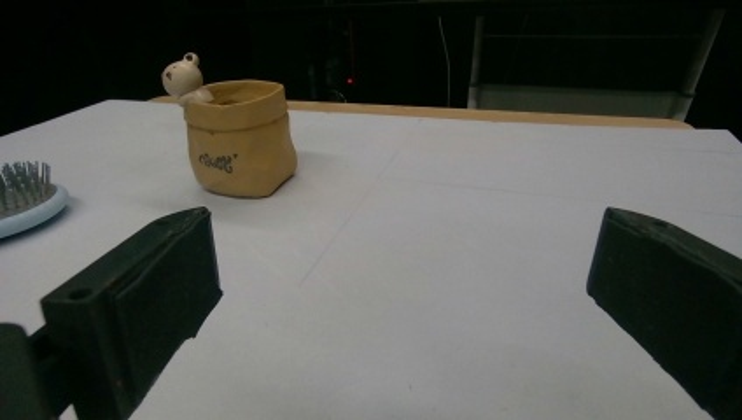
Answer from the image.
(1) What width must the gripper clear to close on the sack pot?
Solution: 77 mm
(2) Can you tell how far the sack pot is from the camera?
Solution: 276 mm
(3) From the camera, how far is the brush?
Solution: 281 mm
